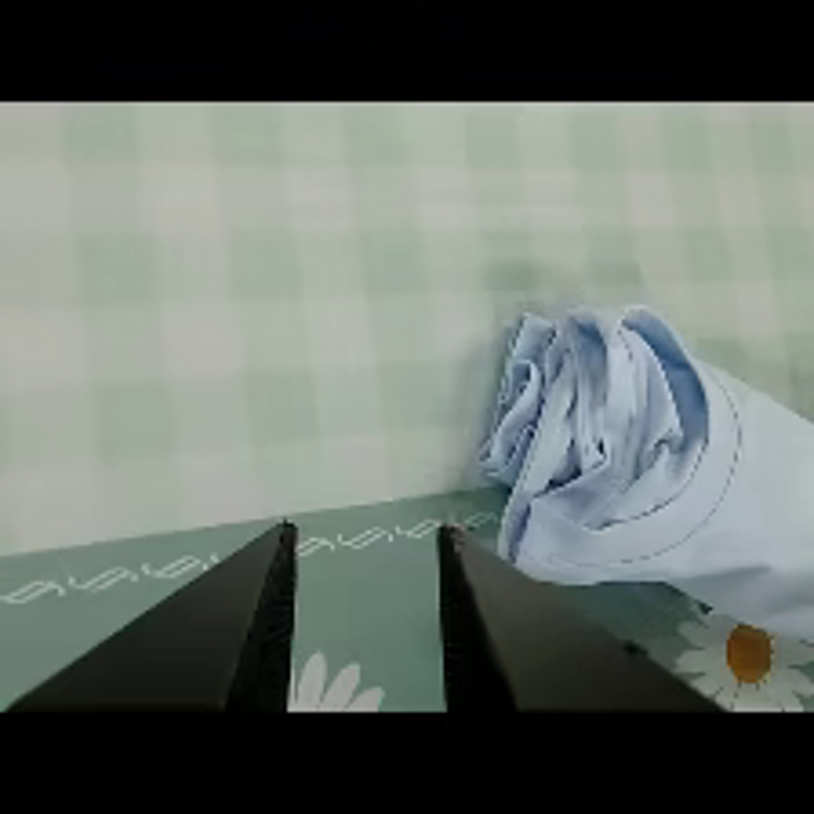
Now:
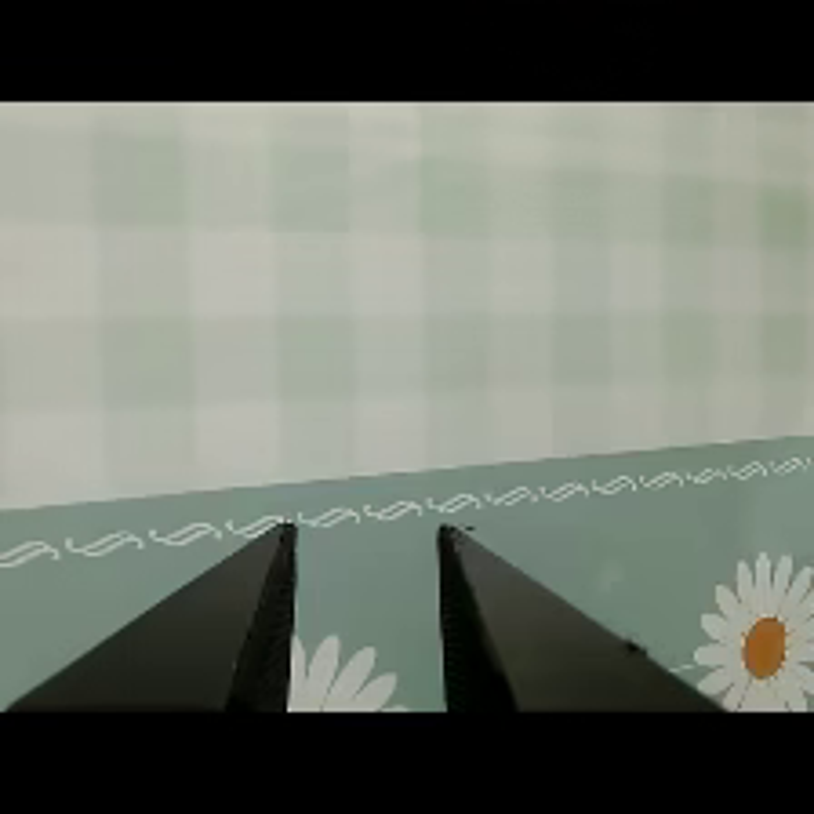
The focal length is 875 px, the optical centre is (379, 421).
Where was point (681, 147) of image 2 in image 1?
[602, 198]
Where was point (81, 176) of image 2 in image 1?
[67, 267]
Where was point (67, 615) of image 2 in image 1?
[73, 645]
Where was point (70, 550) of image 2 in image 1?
[74, 587]
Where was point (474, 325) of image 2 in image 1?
[425, 367]
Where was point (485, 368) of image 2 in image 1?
[439, 405]
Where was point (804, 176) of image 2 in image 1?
[724, 213]
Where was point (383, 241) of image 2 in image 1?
[334, 301]
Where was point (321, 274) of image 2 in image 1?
[281, 333]
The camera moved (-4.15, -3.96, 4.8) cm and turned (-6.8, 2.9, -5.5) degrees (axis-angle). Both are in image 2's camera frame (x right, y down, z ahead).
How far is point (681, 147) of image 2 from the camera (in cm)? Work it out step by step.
In image 1: (602, 198)
Lens distortion: small
Corrected for the turn = (602, 198) rotated by (6.8, -2.9, 5.5) degrees = (588, 108)
Shift in x = 588 - 681 = -93 px
Pixels from centre = 588 - 379 = 209 px
Depth = (focal length · move right - pixels from centre · move ahead) / shift = (875 · (-4.15) - 209 · 4.8) / (-93) = (-3631.25 - 1003.2) / (-93) = -4634.45 / (-93) = 49.8 cm
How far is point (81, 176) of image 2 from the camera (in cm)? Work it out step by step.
In image 1: (67, 267)
Lens distortion: small
Corrected for the turn = (67, 267) rotated by (6.8, -2.9, 5.5) degrees = (28, 120)
Shift in y = 120 - 176 = -56 px
Pixels from centre = 120 - 421 = -301 px
Depth = (focal length · move down - pixels from centre · move ahead) / shift = (875 · (-3.96) - (-301) · 4.8) / (-56) = (-3465 - (-1444.8)) / (-56) = -2020.2 / (-56) = 36.1 cm
